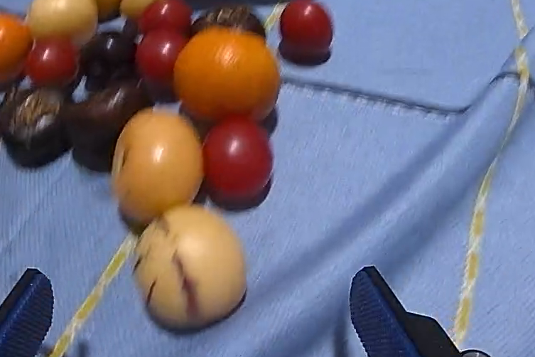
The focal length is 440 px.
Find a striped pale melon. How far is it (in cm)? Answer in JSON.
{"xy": [190, 264], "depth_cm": 13.1}
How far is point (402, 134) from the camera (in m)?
0.184
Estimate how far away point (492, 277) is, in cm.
13.7
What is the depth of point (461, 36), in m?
0.220
